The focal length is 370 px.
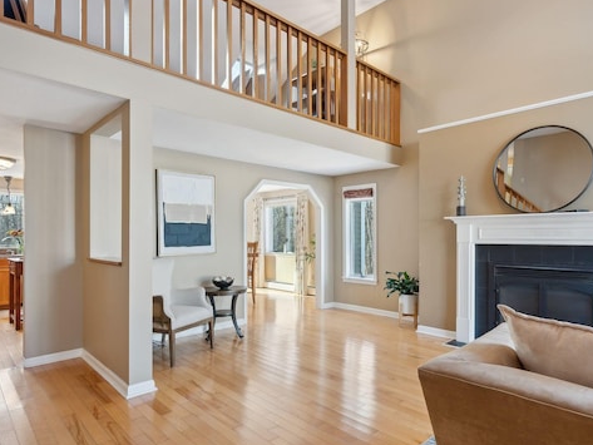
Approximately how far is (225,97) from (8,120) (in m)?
1.95

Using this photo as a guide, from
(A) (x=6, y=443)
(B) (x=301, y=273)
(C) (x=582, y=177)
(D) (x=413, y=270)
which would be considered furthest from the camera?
(B) (x=301, y=273)

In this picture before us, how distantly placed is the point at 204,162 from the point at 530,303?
412 centimetres

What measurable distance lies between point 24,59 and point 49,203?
66.2 inches

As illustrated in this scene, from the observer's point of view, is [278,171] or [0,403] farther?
[278,171]

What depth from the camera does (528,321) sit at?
1337mm

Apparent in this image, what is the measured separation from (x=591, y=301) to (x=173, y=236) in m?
4.44

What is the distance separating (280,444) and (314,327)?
2.76 meters

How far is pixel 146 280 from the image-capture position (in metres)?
2.92

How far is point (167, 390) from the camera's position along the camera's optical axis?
2.93 m

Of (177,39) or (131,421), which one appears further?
(177,39)

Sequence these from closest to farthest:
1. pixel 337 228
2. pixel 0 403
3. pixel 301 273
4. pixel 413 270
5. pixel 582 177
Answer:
pixel 0 403 → pixel 582 177 → pixel 413 270 → pixel 337 228 → pixel 301 273

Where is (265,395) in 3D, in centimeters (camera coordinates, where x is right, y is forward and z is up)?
(-24, 282, -134)

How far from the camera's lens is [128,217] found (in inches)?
113

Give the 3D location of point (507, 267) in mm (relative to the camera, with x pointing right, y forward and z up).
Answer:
(2290, 3935, -494)

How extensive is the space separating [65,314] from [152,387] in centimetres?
149

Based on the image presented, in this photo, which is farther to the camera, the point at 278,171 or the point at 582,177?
the point at 278,171

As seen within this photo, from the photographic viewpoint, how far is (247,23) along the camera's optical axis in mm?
6278

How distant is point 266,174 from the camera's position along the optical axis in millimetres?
5505

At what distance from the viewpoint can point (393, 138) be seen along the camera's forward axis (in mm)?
5345

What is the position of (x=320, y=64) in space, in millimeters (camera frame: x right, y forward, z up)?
(271, 4161, 1737)

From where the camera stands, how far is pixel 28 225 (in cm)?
359

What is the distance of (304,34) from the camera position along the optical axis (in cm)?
411
